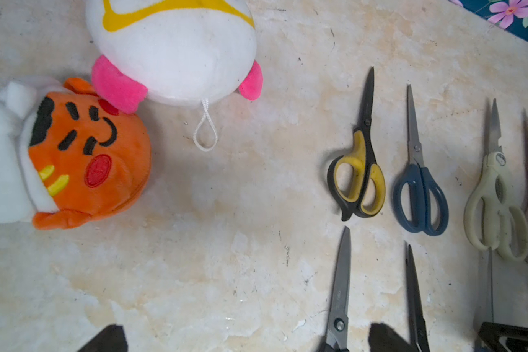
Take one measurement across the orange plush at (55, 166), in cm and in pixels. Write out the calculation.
Physical span ≈ 9.0 cm
Endpoints: (38, 78), (68, 228)
Apparent span = √((68 − 38)² + (228 − 78)²) = 153 px
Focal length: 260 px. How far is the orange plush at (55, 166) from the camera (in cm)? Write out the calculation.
Distance from the camera = focal length × physical span ÷ apparent span = 260 × 9.0 ÷ 153 = 15.3 cm
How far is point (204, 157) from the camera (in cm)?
22.9
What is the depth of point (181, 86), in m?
0.174
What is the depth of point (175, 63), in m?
0.164
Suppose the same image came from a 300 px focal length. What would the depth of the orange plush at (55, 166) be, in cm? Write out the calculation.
Distance from the camera = focal length × physical span ÷ apparent span = 300 × 9.0 ÷ 153 = 17.6 cm
